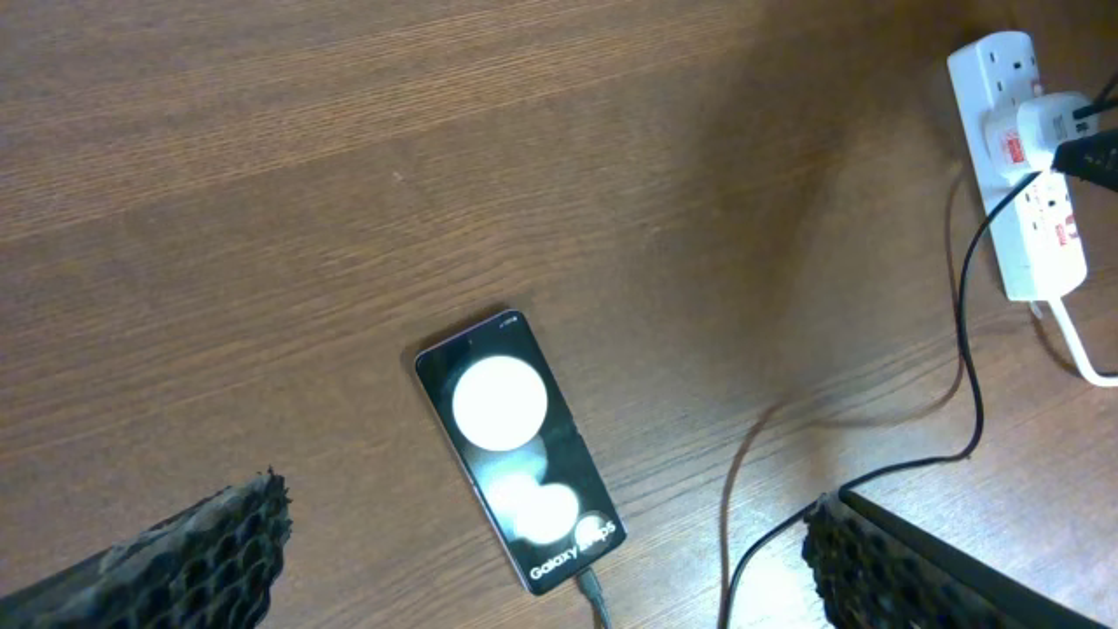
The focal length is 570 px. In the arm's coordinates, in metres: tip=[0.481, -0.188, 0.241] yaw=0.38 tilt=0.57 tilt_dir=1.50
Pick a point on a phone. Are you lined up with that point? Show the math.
Phone: at (486, 378)
Where the gripper would land: (444, 395)
Error right in the picture ≈ 0.024 m
Error up in the picture ≈ 0.010 m
Picture right, in the arm's axes = (cos(yaw), sin(yaw)) = (cos(0.38), sin(0.38)) = (0.929, 0.371)
Picture up, in the arm's axes = (-sin(yaw), cos(yaw)) = (-0.371, 0.929)
Move = error right × picture right + error up × picture up = 0.024 × (0.929, 0.371) + 0.010 × (-0.371, 0.929) = (0.019, 0.018) m
Target = tip + move = (0.481, -0.188) + (0.019, 0.018) = (0.500, -0.170) m
Length of the move = √(0.019² + 0.018²) = 0.026 m
Lined up (within 0.02 m)? 0.026 ≥ 0.02, so no
